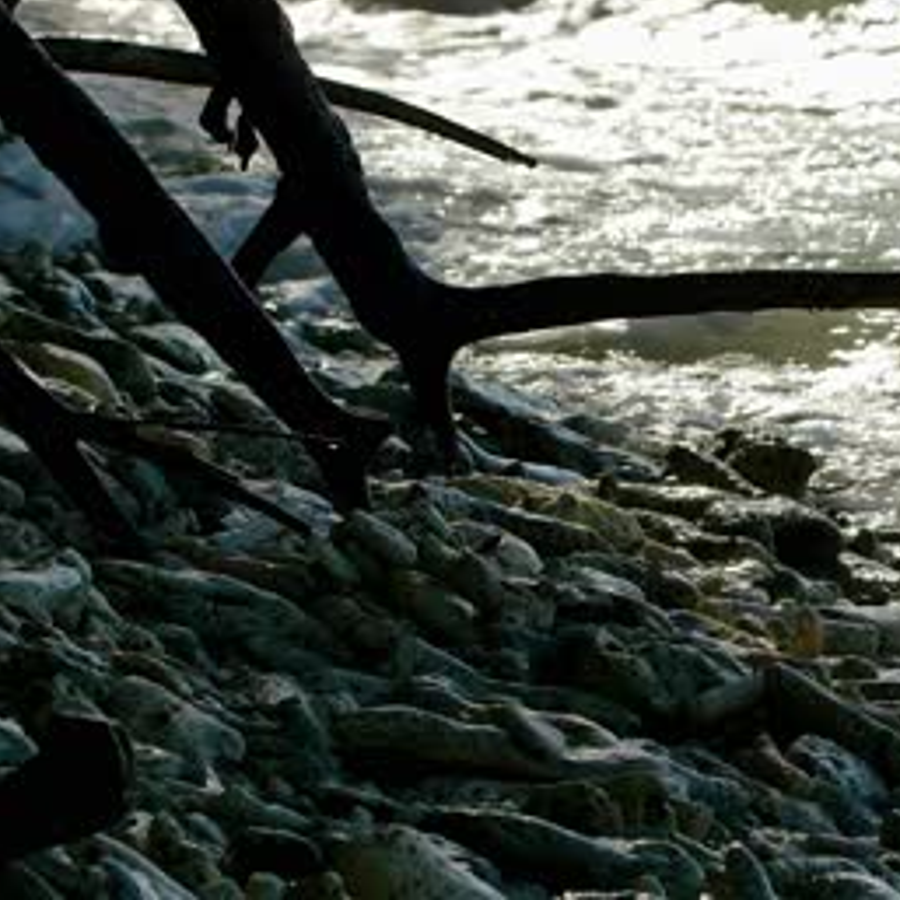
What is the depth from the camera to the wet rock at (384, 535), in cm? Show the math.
Edge pixels: (344, 516), (418, 563)
Real size across the view ≈ 9.9 cm
Size in the image = √((418 - 344)² + (563 - 516)²) = 88 px
Focal length ≈ 5520 px
Depth = focal length · real size / size in the image = 5520 · 9.9 / 88 = 621.0 cm
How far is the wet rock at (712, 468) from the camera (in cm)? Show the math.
Edge pixels: (663, 455), (759, 494)
Real size across the view ≈ 19.2 cm
Size in the image = √((759 - 663)² + (494 - 455)²) = 104 px
Depth = focal length · real size / size in the image = 5520 · 19.2 / 104 = 1019.1 cm
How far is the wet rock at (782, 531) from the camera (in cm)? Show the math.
Edge pixels: (707, 508), (843, 566)
Real size across the view ≈ 24.6 cm
Size in the image = √((843 - 707)² + (566 - 508)²) = 148 px
Depth = focal length · real size / size in the image = 5520 · 24.6 / 148 = 917.5 cm
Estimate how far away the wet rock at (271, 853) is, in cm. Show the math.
Edge pixels: (227, 851), (324, 859)
Real size across the view ≈ 8.1 cm
Size in the image = √((324 - 227)² + (859 - 851)²) = 97 px
Depth = focal length · real size / size in the image = 5520 · 8.1 / 97 = 460.9 cm
